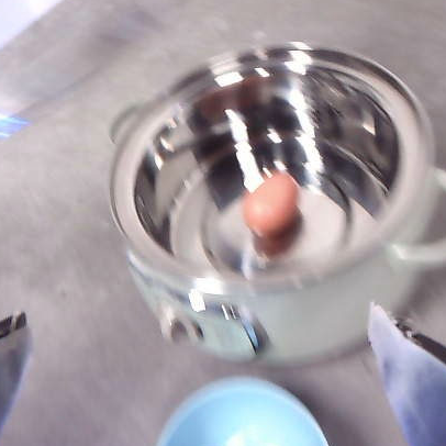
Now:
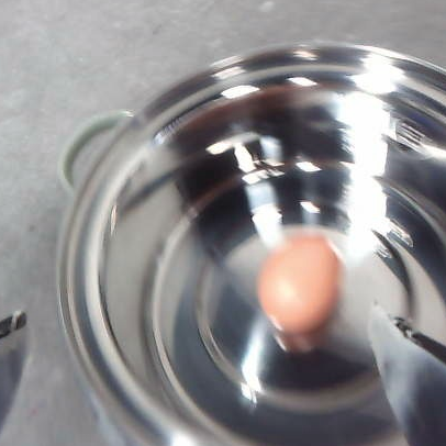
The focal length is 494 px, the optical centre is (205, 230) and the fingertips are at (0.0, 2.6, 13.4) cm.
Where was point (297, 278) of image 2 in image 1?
[269, 199]
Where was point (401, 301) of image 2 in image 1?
[343, 221]
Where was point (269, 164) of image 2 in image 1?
[251, 135]
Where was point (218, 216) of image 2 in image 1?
[218, 174]
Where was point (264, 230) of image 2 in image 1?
[249, 180]
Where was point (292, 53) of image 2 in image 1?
[253, 53]
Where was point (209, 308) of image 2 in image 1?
[213, 235]
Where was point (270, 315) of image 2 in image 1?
[253, 227]
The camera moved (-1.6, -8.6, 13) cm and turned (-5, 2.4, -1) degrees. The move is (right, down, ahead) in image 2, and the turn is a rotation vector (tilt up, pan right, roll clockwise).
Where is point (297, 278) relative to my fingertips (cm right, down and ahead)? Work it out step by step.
Same point in image 1: (269, 199)
Lens distortion: small
With the camera's turn undone = (269, 199) rotated by (5, -2.4, 1) degrees = (249, 157)
Disparity in y = 157 − 278 = -121 px
Pixels from centre = 157 − 230 = -73 px
Depth = (focal length × move down − pixels from centre × move ahead) ÷ disparity = (494 × (-8.6) − (-73) × 13) ÷ (-121) = (-4248.4 − (-949)) ÷ (-121) = -3299.4 ÷ (-121) = 27.3 cm
Right of the camera = (x − centre x) × depth ÷ focal length = (297 − 205) × 27.3 ÷ 494 = 5.1 cm
Down from the camera = (y − centre y) × depth ÷ focal length = (278 − 230) × 27.3 ÷ 494 = 2.7 cm
From the fingertips = (right, down, depth) − fingertips = (5.1, 2.7, 27.3) − (0.0, 2.6, 13.4) = (5.1, 0.1, 13.9) cm
If I closed now, would that point be between the fingertips? no
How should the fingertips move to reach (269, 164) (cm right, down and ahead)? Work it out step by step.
Same point in image 1: (251, 135)
Lens distortion: small
With the camera's turn undone = (251, 135) rotated by (5, -2.4, 1) degrees = (233, 90)
Disparity in y = 90 − 164 = -74 px
Pixels from centre = 90 − 230 = -140 px
Depth = (focal length × move down − pixels from centre × move ahead) ÷ disparity = (494 × (-8.6) − (-140) × 13) ÷ (-74) = (-4248.4 − (-1820)) ÷ (-74) = -2428.4 ÷ (-74) = 32.8 cm
Right of the camera = (x − centre x) × depth ÷ focal length = (269 − 205) × 32.8 ÷ 494 = 4.2 cm
Down from the camera = (y − centre y) × depth ÷ focal length = (164 − 230) × 32.8 ÷ 494 = -4.4 cm
From the fingertips = (right, down, depth) − fingertips = (4.2, -4.4, 32.8) − (0.0, 2.6, 13.4) = (4.2, -7.0, 19.4) cm
If I closed now, would that point be between the fingertips? no
